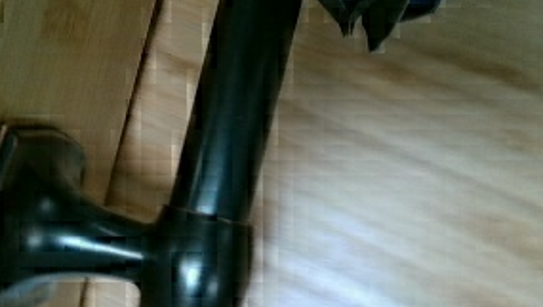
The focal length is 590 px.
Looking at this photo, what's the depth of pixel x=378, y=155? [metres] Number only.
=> 0.218
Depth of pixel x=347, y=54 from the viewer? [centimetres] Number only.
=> 22.2
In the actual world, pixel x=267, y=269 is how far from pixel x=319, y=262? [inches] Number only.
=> 0.8
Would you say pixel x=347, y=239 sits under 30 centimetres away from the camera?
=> yep
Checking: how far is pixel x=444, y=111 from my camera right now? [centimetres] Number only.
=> 21.7
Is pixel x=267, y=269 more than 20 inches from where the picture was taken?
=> nope
